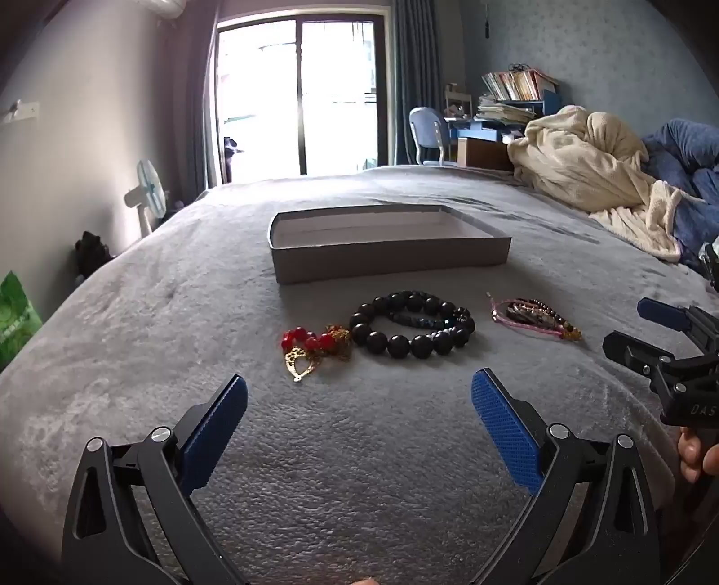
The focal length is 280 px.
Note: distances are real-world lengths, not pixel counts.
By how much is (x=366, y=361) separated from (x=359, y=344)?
19 millimetres

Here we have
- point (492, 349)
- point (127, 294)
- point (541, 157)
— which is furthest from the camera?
point (541, 157)

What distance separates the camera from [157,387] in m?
0.14

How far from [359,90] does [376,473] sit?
297.5 cm

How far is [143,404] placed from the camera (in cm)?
12.0

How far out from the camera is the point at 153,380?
0.462 feet

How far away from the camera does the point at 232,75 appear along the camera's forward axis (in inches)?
77.85

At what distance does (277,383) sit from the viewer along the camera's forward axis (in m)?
0.15

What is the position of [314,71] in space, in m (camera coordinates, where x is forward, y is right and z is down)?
(2.053, -0.453, -2.253)

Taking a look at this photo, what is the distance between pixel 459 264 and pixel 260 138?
116.70 inches

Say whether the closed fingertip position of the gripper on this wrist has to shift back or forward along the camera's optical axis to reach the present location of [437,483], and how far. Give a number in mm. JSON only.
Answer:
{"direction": "back", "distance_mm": 38}

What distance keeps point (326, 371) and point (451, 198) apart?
2.110 ft

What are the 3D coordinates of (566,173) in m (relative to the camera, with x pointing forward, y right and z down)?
(0.776, 0.810, -0.483)

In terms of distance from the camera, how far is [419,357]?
0.17 metres

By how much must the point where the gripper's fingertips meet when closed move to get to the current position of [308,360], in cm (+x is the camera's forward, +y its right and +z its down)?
(3.9, -3.2, 0.5)

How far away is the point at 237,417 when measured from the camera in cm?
9.3

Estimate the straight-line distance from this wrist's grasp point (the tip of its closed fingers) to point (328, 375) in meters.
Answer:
0.03

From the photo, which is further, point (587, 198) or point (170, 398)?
point (587, 198)

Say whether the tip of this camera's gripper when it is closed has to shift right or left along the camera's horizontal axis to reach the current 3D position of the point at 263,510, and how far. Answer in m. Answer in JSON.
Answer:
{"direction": "left", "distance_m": 0.039}

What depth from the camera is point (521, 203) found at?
764 millimetres

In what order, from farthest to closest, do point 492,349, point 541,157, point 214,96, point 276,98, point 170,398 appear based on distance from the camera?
point 276,98 → point 214,96 → point 541,157 → point 492,349 → point 170,398

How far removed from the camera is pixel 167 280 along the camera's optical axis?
0.933 feet

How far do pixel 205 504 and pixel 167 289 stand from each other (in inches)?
10.36

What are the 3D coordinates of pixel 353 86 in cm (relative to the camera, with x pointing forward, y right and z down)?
(216.2, -5.8, -208.5)

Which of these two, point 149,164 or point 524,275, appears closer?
point 524,275

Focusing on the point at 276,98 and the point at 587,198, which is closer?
the point at 587,198

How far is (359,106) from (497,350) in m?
2.86
